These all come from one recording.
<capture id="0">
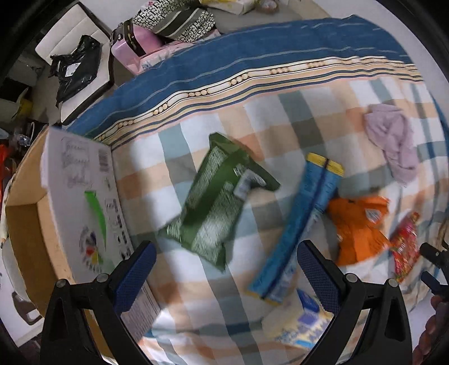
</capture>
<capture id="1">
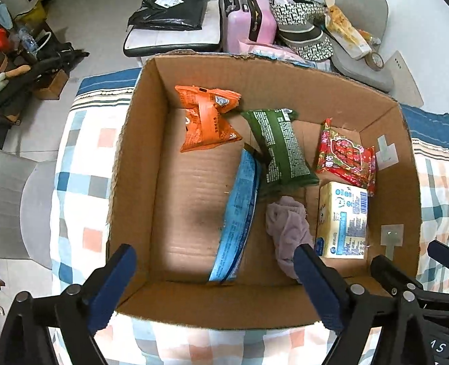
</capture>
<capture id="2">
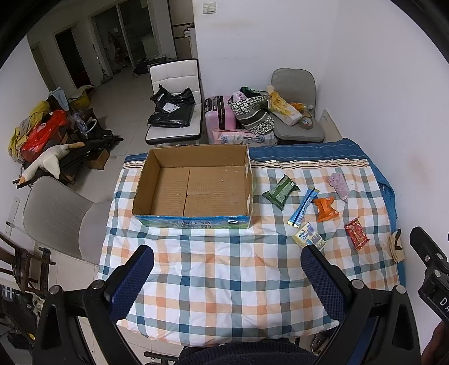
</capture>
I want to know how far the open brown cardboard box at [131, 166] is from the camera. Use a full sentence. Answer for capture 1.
The camera sees the open brown cardboard box at [131, 166] at a depth of 183 mm.
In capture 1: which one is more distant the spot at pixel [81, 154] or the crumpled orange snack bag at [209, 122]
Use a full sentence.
Of the spot at pixel [81, 154] and the crumpled orange snack bag at [209, 122], the one with the larger depth is the spot at pixel [81, 154].
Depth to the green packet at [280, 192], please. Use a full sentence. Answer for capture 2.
From where the picture was taken, the green packet at [280, 192] is about 566 mm away.
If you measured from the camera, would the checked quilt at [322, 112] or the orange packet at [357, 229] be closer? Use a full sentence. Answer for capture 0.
Depth-wise, of the checked quilt at [322, 112] and the orange packet at [357, 229], the nearer is the orange packet.
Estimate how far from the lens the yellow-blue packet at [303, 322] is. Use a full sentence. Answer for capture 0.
Along the camera's viewing axis, the yellow-blue packet at [303, 322] is 129 mm out.
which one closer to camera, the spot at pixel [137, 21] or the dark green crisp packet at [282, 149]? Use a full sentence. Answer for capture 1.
For the spot at pixel [137, 21] versus the dark green crisp packet at [282, 149], closer to the camera is the dark green crisp packet at [282, 149].
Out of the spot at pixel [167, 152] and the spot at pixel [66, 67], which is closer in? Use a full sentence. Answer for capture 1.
Weighing the spot at pixel [167, 152] against the spot at pixel [66, 67] for camera distance, the nearer is the spot at pixel [167, 152].
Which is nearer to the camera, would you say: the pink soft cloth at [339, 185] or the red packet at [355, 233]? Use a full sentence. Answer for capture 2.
Of the pink soft cloth at [339, 185] and the red packet at [355, 233], the one in front from the camera's view is the red packet.
